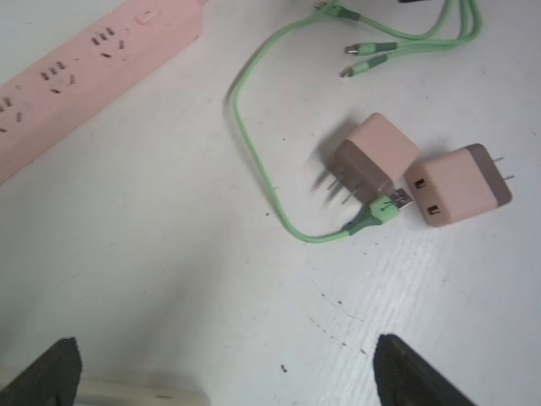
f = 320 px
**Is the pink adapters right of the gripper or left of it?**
right

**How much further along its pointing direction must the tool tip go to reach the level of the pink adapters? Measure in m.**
0.129 m

